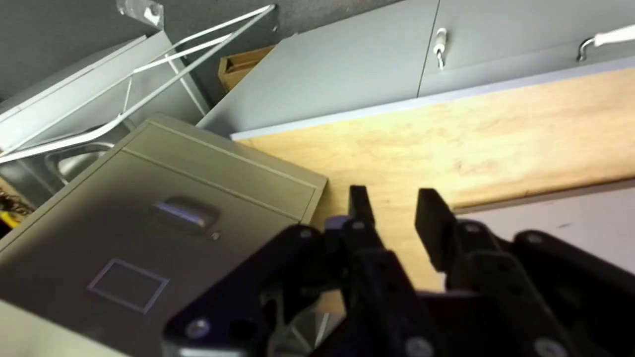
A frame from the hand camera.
<question>So how far away from us is the surface at (539, 310) in this picture? Roughly is fine.</question>
<answer>around 8 cm</answer>
<question>Which one is farther, camera-wise: the surface at (444, 217) or the surface at (535, 295)?</question>
<answer>the surface at (444, 217)</answer>
<question>What's the depth to the surface at (357, 260)? Roughly is fine.</question>
<answer>around 10 cm</answer>
<question>Camera distance of the surface at (513, 255)? Roughly is fine.</question>
<answer>around 12 cm</answer>
